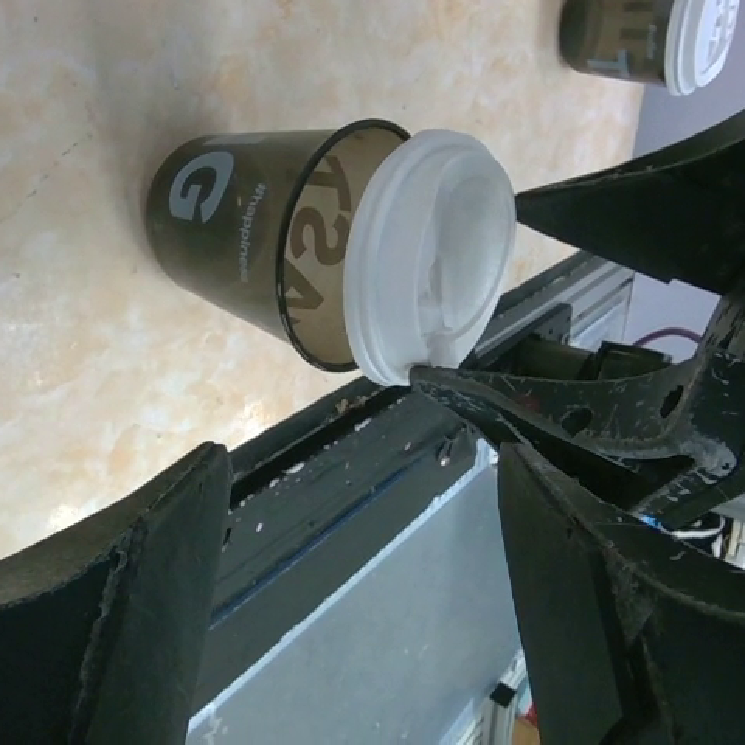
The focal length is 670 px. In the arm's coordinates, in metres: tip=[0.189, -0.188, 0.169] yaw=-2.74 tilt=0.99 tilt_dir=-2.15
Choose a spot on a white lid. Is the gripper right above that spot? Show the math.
White lid: pixel (430, 244)
Spot straight below the gripper: (17, 322)
Error right in the image ≈ 0.073 m
Error up in the image ≈ 0.033 m
Image right, in the arm's axes = (cos(yaw), sin(yaw)) = (cos(-2.74), sin(-2.74)) = (-0.920, -0.391)
Image up, in the arm's axes = (-sin(yaw), cos(yaw)) = (0.391, -0.920)
Move = error right * image right + error up * image up = 0.073 * (-0.920, -0.391) + 0.033 * (0.391, -0.920) = (-0.054, -0.059) m
Target = tip + move = (0.189, -0.188) + (-0.054, -0.059) = (0.135, -0.247) m
Distance to move = sqrt((-0.054)^2 + (-0.059)^2) = 0.080 m
Lined up (within 0.02 m)? 0.080 >= 0.02, so no
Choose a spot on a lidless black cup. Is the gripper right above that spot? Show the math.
Lidless black cup: pixel (256, 194)
Spot straight below the gripper: (17, 322)
Error right in the image ≈ 0.049 m
Error up in the image ≈ 0.047 m
Image right, in the arm's axes = (cos(yaw), sin(yaw)) = (cos(-2.74), sin(-2.74)) = (-0.920, -0.391)
Image up, in the arm's axes = (-sin(yaw), cos(yaw)) = (0.391, -0.920)
Move = error right * image right + error up * image up = 0.049 * (-0.920, -0.391) + 0.047 * (0.391, -0.920) = (-0.027, -0.062) m
Target = tip + move = (0.189, -0.188) + (-0.027, -0.062) = (0.162, -0.250) m
Distance to move = sqrt((-0.027)^2 + (-0.062)^2) = 0.068 m
Lined up (within 0.02 m)? 0.068 >= 0.02, so no
